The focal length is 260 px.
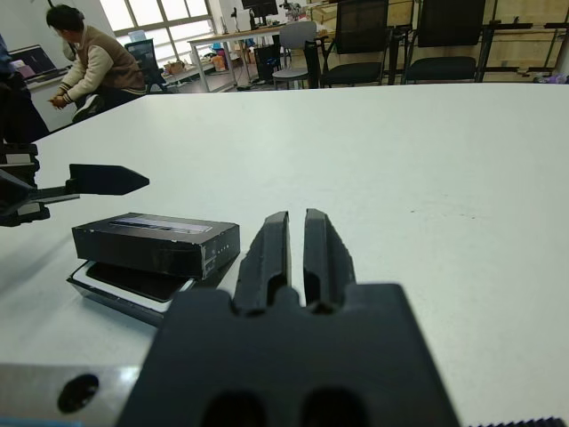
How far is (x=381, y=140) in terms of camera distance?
1.122 feet

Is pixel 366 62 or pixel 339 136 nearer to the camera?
pixel 339 136

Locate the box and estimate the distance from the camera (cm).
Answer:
(124,288), 17.9 cm

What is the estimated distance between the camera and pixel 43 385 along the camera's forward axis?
6.12 inches

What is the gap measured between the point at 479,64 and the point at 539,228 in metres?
2.238

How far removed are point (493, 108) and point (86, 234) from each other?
0.496 metres

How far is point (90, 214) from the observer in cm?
31.0

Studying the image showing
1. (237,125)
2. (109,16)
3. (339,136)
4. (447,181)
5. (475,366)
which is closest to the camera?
(475,366)

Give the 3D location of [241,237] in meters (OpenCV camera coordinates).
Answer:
(-0.047, 0.008, 0.237)

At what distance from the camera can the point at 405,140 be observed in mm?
332

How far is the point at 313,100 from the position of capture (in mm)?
515

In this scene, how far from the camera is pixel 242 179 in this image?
0.322 metres

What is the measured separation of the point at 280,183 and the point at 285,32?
2.491 m

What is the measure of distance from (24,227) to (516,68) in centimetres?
277.7

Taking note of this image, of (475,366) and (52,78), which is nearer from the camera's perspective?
(475,366)

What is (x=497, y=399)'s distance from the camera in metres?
0.120

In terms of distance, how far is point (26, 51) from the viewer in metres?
2.111

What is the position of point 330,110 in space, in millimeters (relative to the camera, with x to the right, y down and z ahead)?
(63, -204, 457)
